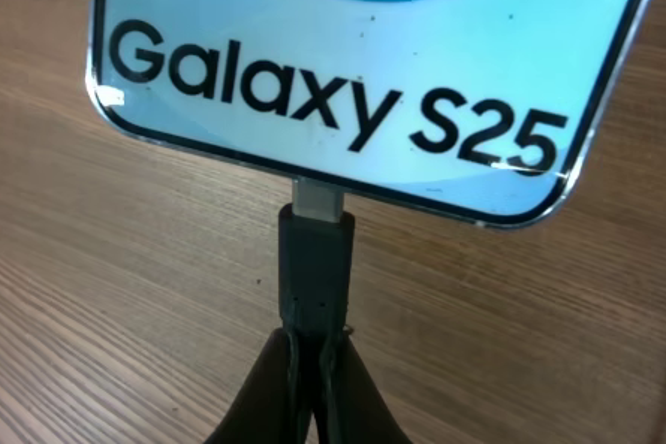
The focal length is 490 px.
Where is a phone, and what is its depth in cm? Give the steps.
Position in the image: (367, 48)
Endpoints: (89, 66), (620, 66)
Span in the image = 620 - 89 = 531 px
Actual span ≈ 7.0 cm
Depth = focal length · actual span / span in the image = 490 · 7.0 / 531 = 6.5 cm
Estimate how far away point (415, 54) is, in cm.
6.3
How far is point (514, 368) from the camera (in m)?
0.26
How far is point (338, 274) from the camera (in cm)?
8.5
